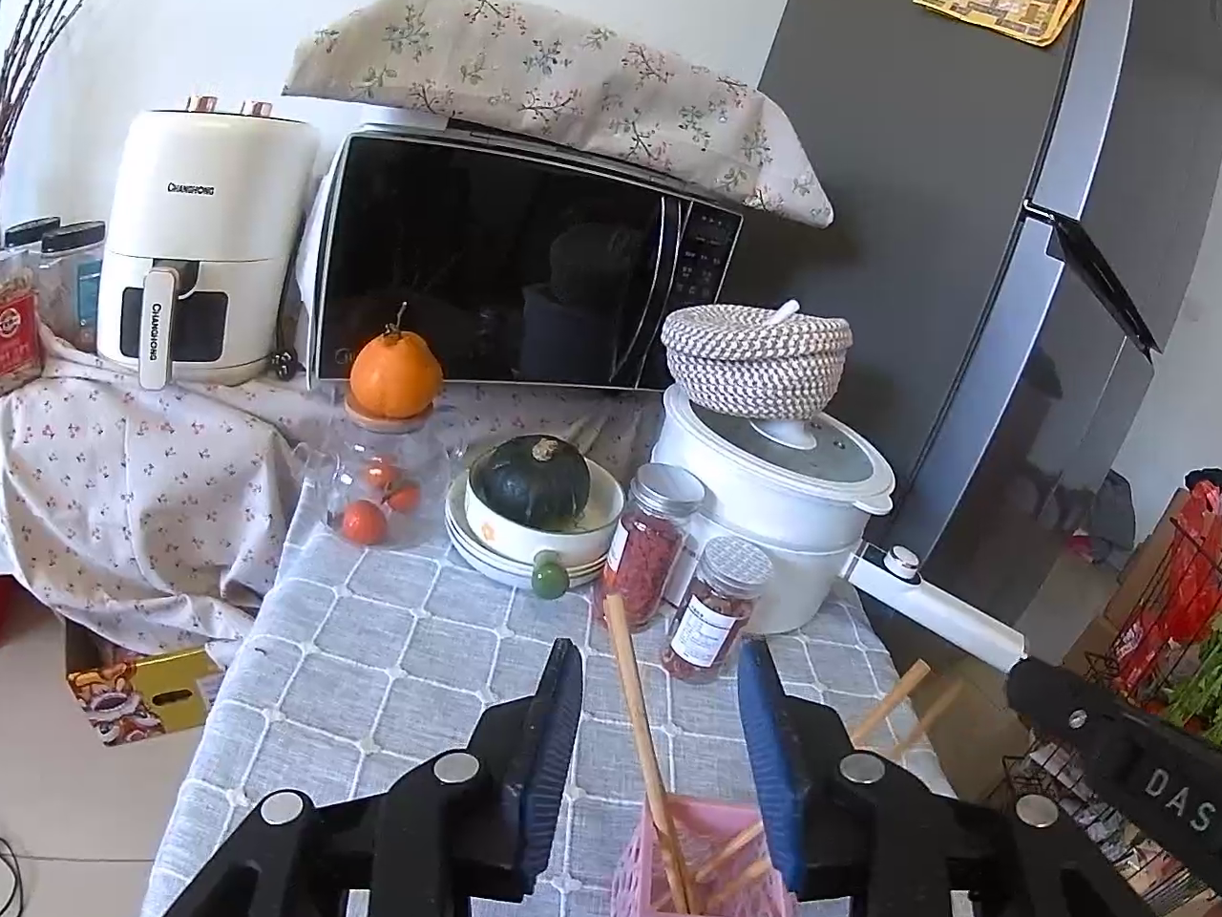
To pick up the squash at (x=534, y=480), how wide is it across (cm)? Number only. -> 10.6
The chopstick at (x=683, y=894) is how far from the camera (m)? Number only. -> 0.265
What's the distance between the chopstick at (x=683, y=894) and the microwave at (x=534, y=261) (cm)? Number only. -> 56.5
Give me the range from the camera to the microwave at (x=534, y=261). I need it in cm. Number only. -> 55.8
